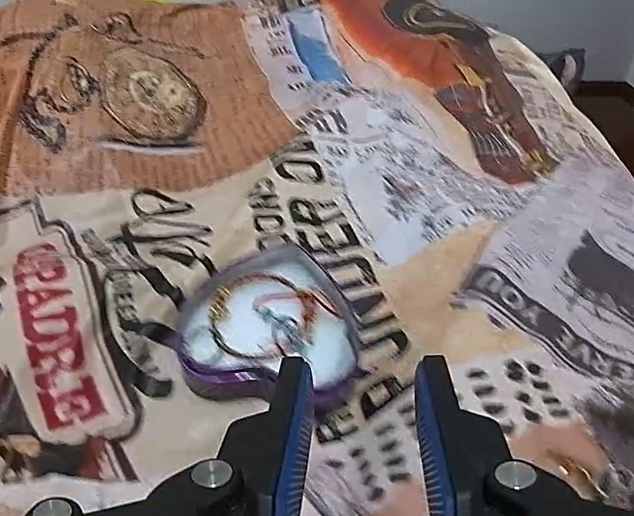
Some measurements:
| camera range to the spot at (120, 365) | 0.293 m |
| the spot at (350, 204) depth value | 0.402 m |
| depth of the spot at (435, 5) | 0.743 m |
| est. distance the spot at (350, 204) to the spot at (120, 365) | 0.206 m |
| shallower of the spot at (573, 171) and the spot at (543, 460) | The spot at (543, 460) |
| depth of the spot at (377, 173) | 0.428 m |
